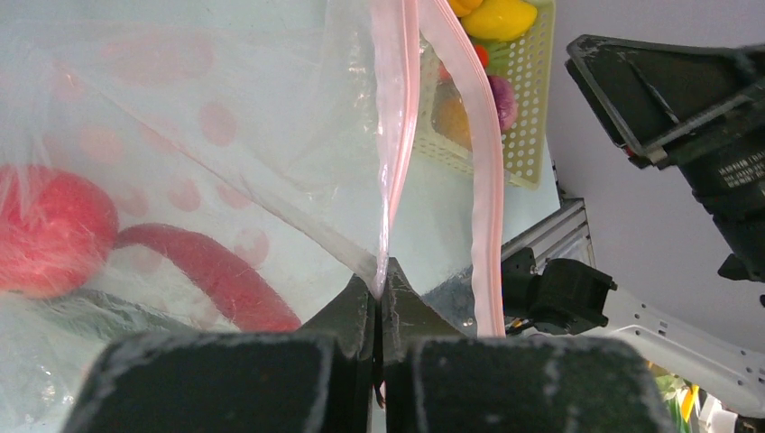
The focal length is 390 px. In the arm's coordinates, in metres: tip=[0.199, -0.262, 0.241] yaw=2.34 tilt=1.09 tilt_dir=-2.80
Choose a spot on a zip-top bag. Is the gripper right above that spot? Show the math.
Zip-top bag: at (225, 135)
Spot straight below the gripper: (214, 255)
Gap right in the picture ≈ 0.005 m
Gap up in the picture ≈ 0.105 m
Picture right, in the arm's axes = (cos(yaw), sin(yaw)) = (cos(2.34), sin(2.34)) = (-0.696, 0.718)
Picture up, in the arm's axes = (-sin(yaw), cos(yaw)) = (-0.718, -0.696)
Move = gap right × picture right + gap up × picture up = 0.005 × (-0.696, 0.718) + 0.105 × (-0.718, -0.696) = (-0.079, -0.069) m
Goal = tip + move = (0.199, -0.262) + (-0.079, -0.069) = (0.120, -0.331) m
Length of the move = √((-0.079)² + (-0.069)²) = 0.105 m
Lined up (within 0.02 m)? 0.105 ≥ 0.02, so no
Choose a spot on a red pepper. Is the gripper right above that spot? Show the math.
Red pepper: at (46, 234)
Spot straight below the gripper: (214, 255)
Gap right in the picture ≈ -0.111 m
Gap up in the picture ≈ 0.017 m
Picture right, in the arm's axes = (cos(yaw), sin(yaw)) = (cos(2.34), sin(2.34)) = (-0.696, 0.718)
Picture up, in the arm's axes = (-sin(yaw), cos(yaw)) = (-0.718, -0.696)
Move = gap right × picture right + gap up × picture up = -0.111 × (-0.696, 0.718) + 0.017 × (-0.718, -0.696) = (0.065, -0.092) m
Goal = tip + move = (0.199, -0.262) + (0.065, -0.092) = (0.264, -0.354) m
Length of the move = √(0.065² + (-0.092)²) = 0.113 m
Lined up (within 0.02 m)? 0.113 ≥ 0.02, so no
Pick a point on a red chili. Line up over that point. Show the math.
Red chili: at (216, 270)
Spot straight below the gripper: (214, 255)
Gap right in the picture ≈ 0.002 m
Gap up in the picture ≈ -0.013 m
Picture right, in the arm's axes = (cos(yaw), sin(yaw)) = (cos(2.34), sin(2.34)) = (-0.696, 0.718)
Picture up, in the arm's axes = (-sin(yaw), cos(yaw)) = (-0.718, -0.696)
Move = gap right × picture right + gap up × picture up = 0.002 × (-0.696, 0.718) + (-0.013) × (-0.718, -0.696) = (0.008, 0.010) m
Goal = tip + move = (0.199, -0.262) + (0.008, 0.010) = (0.207, -0.252) m
Length of the move = √(0.008² + 0.010²) = 0.013 m
Already lined up (within 0.02 m)? 0.013 < 0.02, so yes
